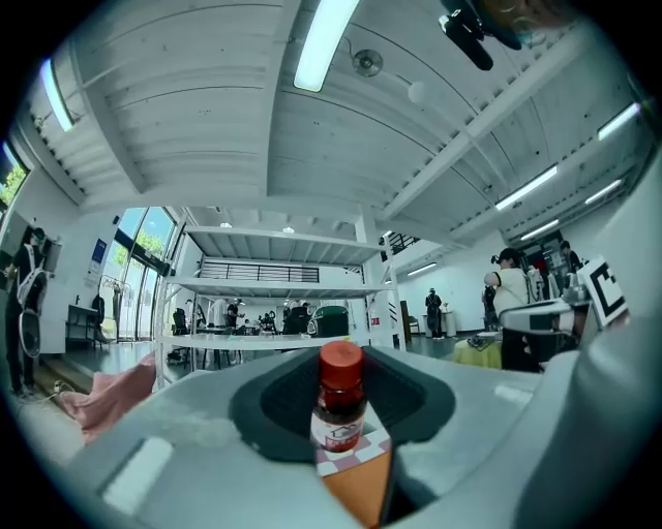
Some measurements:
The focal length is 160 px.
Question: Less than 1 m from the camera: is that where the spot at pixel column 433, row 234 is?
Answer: No

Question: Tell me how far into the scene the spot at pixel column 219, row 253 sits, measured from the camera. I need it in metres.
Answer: The depth is 1.417 m.

